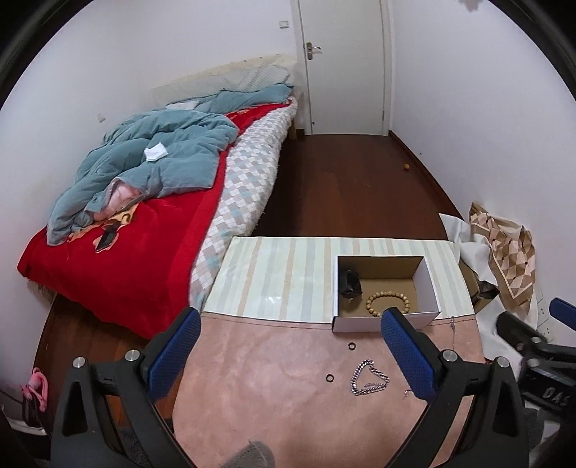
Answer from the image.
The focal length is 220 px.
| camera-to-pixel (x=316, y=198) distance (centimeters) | 137 |
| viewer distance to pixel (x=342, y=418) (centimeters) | 26 |
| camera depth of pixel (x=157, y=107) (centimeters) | 182 |
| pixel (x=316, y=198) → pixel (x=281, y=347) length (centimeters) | 113 |
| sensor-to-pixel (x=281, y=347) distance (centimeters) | 35 |
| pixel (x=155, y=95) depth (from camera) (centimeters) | 172 |
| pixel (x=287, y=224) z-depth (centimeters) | 123 |
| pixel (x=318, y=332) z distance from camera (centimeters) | 36 |
